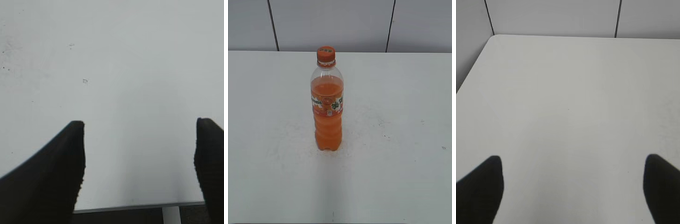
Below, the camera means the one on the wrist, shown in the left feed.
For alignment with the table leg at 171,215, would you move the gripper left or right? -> Right
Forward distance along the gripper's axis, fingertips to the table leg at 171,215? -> Around 13.5 cm
